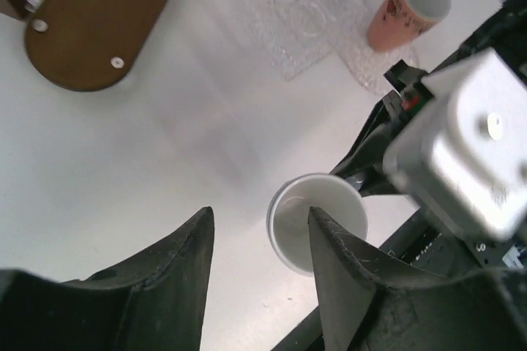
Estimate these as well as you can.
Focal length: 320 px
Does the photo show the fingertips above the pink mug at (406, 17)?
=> No.
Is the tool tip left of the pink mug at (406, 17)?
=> Yes
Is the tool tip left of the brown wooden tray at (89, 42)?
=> No
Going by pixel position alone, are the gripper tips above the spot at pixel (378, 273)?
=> Yes.
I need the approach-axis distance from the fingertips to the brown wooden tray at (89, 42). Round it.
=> 0.22 m in the pointing direction.
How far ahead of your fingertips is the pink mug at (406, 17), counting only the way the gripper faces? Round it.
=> Looks like 0.28 m.
